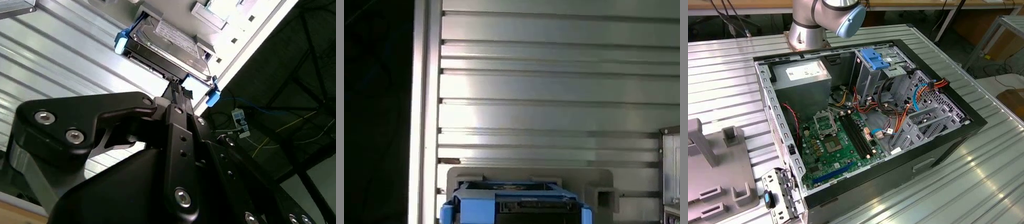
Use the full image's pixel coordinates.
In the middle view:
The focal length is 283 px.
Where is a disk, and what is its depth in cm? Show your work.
Position in the image: (514, 209)
Edges: (443, 204), (587, 206)
Apparent size = sqrt((587 - 443)**2 + (206 - 204)**2) = 144 px
Actual size ~ 11.2 cm
Depth = focal length * actual size / apparent size = 283 * 11.2 / 144 = 22.0 cm
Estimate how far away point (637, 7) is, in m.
0.387
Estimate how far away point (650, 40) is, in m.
0.386
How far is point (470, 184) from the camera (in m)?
0.310
